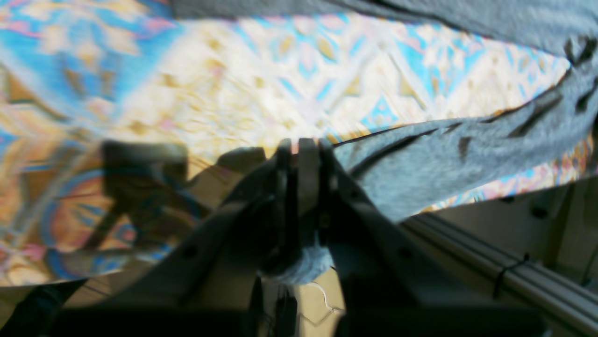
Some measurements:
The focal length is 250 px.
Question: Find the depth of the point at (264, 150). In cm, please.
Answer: Approximately 17.5 cm

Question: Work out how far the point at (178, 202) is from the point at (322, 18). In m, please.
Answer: Approximately 0.154 m

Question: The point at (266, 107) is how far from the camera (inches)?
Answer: Approximately 6.7 in

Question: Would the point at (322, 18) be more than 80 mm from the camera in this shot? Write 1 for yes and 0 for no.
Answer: 1

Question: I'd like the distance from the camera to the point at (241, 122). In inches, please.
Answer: Approximately 6.5 in

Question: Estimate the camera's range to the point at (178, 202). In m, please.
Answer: Approximately 0.164 m

